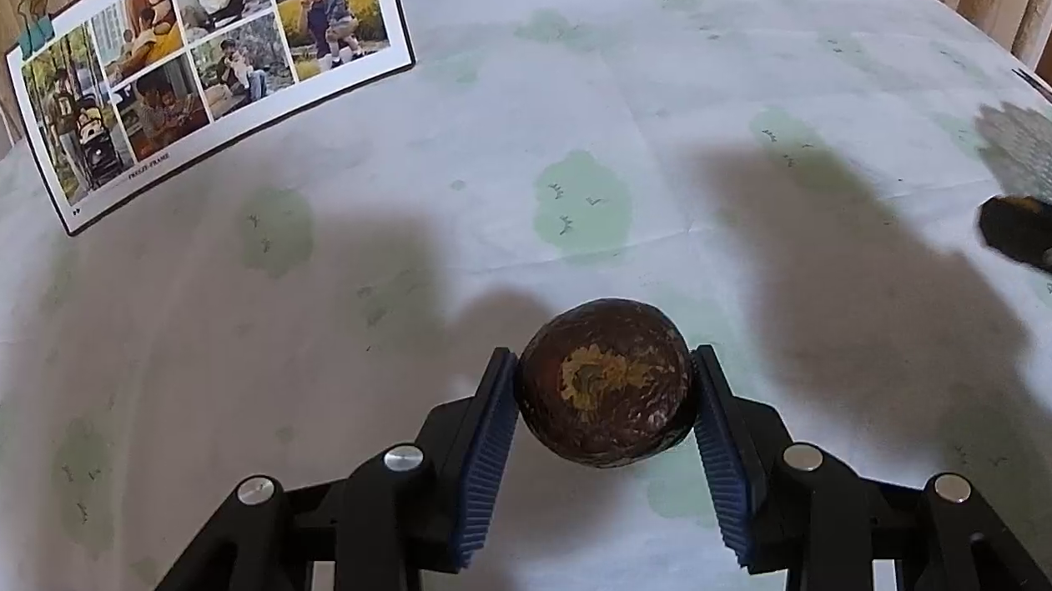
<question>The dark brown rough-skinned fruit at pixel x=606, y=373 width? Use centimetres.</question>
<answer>3.8 centimetres</answer>
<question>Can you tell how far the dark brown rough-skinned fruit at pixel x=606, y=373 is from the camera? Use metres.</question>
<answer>0.106 metres</answer>
